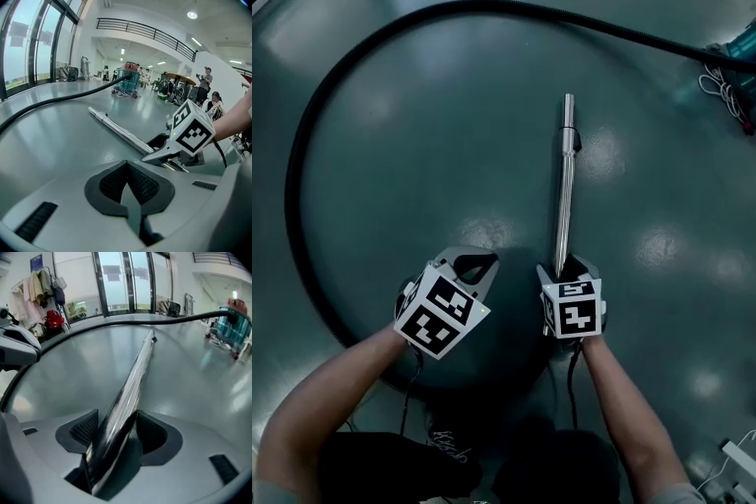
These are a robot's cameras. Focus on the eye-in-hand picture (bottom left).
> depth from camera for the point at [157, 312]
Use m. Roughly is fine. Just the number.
2.0
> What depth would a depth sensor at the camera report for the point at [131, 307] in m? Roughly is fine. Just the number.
1.7
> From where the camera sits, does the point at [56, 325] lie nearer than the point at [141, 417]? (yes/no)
No.
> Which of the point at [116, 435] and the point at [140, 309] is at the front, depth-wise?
point at [116, 435]
